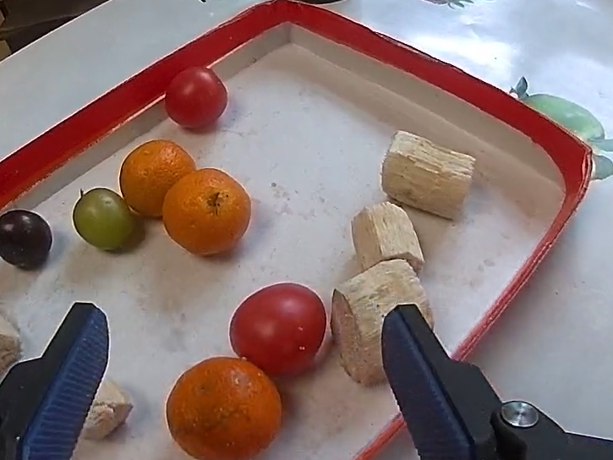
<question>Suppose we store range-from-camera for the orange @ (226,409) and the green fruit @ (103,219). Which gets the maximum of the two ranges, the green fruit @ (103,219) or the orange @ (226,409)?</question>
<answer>the green fruit</answer>
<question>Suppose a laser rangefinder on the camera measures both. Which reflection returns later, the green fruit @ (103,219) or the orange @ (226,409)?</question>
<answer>the green fruit</answer>
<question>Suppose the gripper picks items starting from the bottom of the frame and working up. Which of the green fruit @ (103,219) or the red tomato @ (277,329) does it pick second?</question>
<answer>the green fruit</answer>
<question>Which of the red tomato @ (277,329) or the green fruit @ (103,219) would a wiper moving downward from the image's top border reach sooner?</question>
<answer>the green fruit</answer>
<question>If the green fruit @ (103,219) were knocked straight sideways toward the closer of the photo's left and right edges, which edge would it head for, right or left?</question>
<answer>left</answer>
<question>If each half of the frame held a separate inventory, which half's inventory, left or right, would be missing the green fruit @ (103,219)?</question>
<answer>right</answer>
